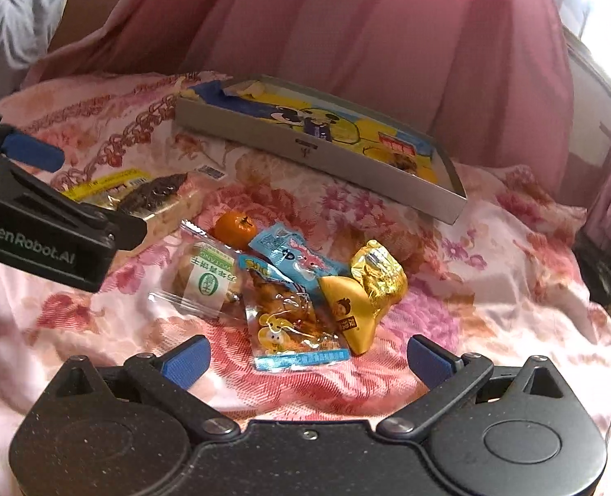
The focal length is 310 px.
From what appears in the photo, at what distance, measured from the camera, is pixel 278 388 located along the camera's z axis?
14.8cm

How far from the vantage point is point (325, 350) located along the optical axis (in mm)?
196

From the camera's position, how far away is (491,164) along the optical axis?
528 mm

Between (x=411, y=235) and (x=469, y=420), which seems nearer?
(x=469, y=420)

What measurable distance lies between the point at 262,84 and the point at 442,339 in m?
0.502

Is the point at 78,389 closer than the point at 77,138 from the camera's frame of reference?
Yes

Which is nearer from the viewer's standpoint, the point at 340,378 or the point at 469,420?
the point at 469,420

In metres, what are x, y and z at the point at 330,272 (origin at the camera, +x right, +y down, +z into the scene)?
(0.021, 0.021, 0.262)

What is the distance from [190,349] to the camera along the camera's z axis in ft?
0.342

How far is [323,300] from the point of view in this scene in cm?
24.3

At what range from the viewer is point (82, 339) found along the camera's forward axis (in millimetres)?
128

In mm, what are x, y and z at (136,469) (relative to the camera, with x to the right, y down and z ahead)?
(-30, 38, 36)

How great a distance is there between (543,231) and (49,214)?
2.098 ft

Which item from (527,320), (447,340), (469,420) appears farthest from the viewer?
(527,320)

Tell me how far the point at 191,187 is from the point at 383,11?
23.39 inches

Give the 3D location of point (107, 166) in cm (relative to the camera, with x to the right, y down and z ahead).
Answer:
(-21.2, -9.1, 27.1)

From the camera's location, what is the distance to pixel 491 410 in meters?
0.053

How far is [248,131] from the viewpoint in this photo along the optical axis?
31.2cm

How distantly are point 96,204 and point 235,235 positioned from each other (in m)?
0.128

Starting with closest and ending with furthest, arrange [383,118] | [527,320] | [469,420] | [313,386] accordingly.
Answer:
1. [469,420]
2. [313,386]
3. [527,320]
4. [383,118]

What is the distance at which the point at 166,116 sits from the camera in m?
0.336

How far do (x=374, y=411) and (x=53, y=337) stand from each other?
19.7cm

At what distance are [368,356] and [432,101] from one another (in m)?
0.607
